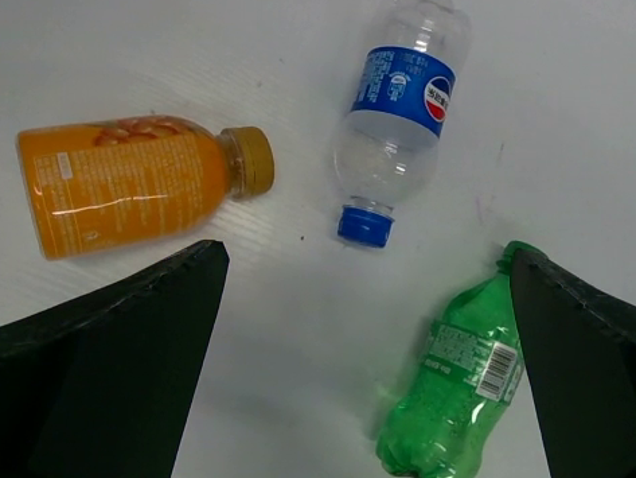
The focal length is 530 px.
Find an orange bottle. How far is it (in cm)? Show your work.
Pixel: (121, 182)
Edges: (29, 197), (271, 152)
Size in the image = √((271 - 29)² + (197 - 152)²) = 246 px
Real size ≈ 11.4 cm
Depth = focal length · real size / size in the image = 530 · 11.4 / 246 = 24.6 cm
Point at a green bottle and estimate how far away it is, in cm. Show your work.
Pixel: (434, 434)
Edges: (424, 346), (514, 390)
Size in the image = √((514 - 424)² + (390 - 346)²) = 100 px
Real size ≈ 5.7 cm
Depth = focal length · real size / size in the image = 530 · 5.7 / 100 = 30.2 cm
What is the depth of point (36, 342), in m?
0.08
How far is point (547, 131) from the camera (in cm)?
39.3
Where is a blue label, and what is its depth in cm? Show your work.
Pixel: (405, 84)
Edges: (363, 73), (449, 100)
Size in the image = √((449 - 363)² + (100 - 73)²) = 90 px
Real size ≈ 5.3 cm
Depth = focal length · real size / size in the image = 530 · 5.3 / 90 = 31.2 cm
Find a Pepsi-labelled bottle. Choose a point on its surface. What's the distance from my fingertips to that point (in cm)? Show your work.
Where the fingertips would meet: at (364, 257), depth ≈ 14.9 cm
Pepsi-labelled bottle: at (393, 124), depth ≈ 29.9 cm
Forward = object depth - fingertip depth = 29.9 - 14.9 = 15.0 cm
Right of the fingertips ≈ 1.0 cm
Down from the fingertips ≈ -5.8 cm
Straight-line distance = √(forward² + right² + down²) = √(15.0² + 1.0² + (-5.8)²) = 16.1 cm
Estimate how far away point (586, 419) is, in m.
0.09
